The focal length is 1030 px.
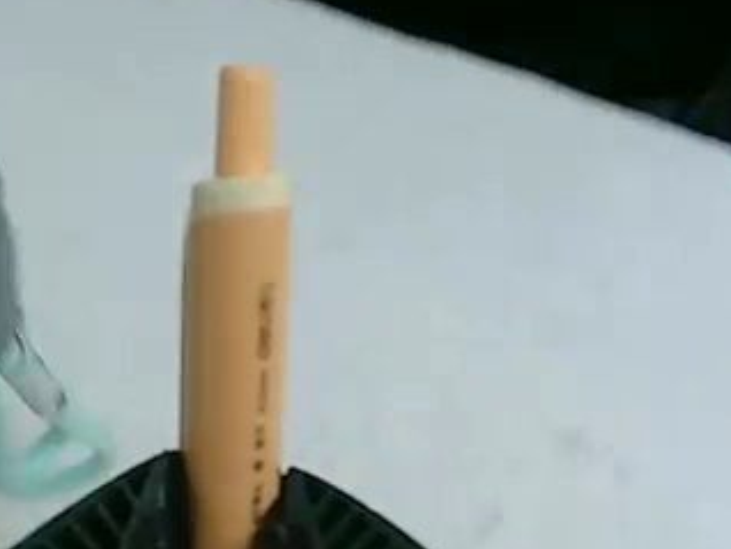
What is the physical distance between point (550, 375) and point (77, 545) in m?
0.274

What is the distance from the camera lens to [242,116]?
12.6 centimetres

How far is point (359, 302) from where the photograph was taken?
0.366m

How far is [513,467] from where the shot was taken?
33.9 centimetres

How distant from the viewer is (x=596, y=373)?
37.1 cm

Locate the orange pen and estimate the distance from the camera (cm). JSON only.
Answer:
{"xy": [235, 384], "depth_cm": 12.7}

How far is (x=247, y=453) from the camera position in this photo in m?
0.128

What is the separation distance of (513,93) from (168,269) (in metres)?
0.179

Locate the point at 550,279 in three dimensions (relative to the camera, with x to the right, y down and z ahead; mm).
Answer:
(68, 2, 393)

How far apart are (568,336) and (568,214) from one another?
59 millimetres

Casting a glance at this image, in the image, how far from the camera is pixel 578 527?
13.01 inches

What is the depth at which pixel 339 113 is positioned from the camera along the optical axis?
42.0cm

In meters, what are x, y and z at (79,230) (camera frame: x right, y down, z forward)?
(-0.100, -0.016, 0.357)

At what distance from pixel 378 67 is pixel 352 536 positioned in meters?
0.345

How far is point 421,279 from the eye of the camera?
1.243 feet
